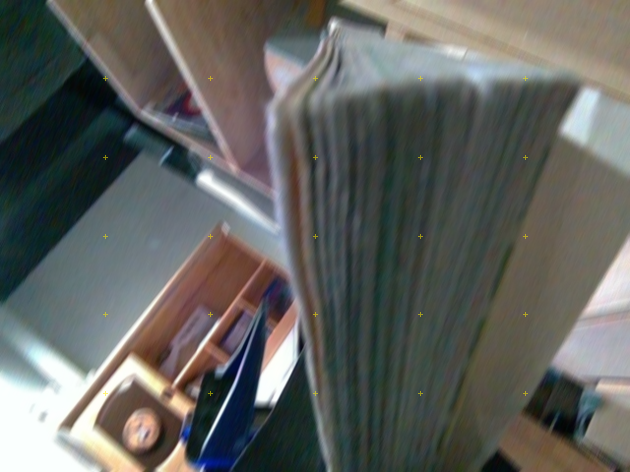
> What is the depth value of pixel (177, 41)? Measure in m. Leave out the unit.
0.522
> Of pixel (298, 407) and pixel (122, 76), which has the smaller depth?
pixel (298, 407)
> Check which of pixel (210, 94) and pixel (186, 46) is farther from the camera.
pixel (210, 94)
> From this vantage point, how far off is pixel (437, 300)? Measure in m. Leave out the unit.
0.058
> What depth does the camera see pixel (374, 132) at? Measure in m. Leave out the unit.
0.054
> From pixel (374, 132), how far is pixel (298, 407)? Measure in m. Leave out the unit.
0.047
